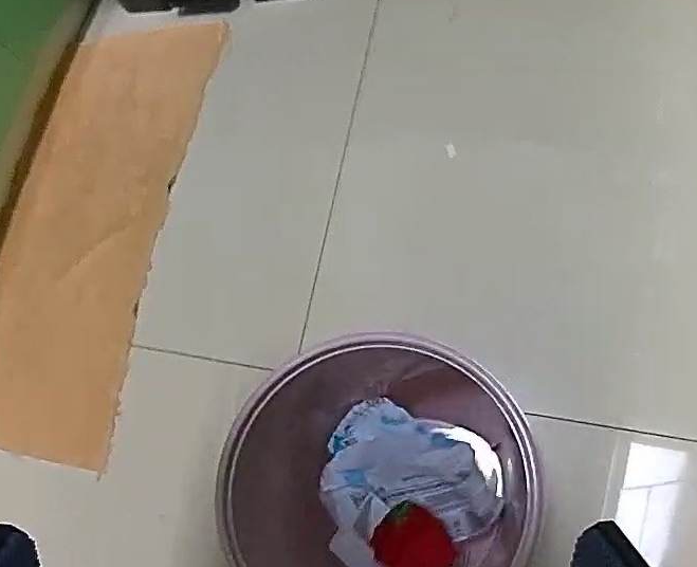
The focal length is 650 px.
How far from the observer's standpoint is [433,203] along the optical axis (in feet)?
2.17

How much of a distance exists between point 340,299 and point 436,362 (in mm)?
242

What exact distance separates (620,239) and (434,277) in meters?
0.19

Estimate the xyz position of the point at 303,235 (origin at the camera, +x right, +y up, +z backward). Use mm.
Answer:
(-48, 51, -689)

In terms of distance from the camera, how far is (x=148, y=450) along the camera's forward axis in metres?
0.66

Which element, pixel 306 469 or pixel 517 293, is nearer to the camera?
pixel 306 469

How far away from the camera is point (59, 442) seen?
68.9cm

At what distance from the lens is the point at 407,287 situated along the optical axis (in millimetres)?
638

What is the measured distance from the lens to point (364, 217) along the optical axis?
67.6 centimetres

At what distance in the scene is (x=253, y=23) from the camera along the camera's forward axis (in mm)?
815

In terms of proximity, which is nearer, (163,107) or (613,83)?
(613,83)

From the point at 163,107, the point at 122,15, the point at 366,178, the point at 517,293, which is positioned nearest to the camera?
the point at 517,293

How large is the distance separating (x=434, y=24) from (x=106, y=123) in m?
0.45

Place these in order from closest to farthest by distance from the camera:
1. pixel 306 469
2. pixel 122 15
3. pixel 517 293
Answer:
pixel 306 469 < pixel 517 293 < pixel 122 15

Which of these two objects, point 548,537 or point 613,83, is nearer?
point 548,537

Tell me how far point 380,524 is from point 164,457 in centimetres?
26.4

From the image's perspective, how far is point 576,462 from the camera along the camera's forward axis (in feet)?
1.78

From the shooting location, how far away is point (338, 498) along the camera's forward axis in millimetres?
517

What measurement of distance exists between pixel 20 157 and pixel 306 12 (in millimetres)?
443

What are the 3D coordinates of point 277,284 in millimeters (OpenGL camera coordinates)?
(-74, 0, -678)

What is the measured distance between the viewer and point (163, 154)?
77.8 cm

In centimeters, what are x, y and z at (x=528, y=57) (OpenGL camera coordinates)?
(20.5, 25.9, -69.0)

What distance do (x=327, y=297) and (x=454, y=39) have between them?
1.123ft
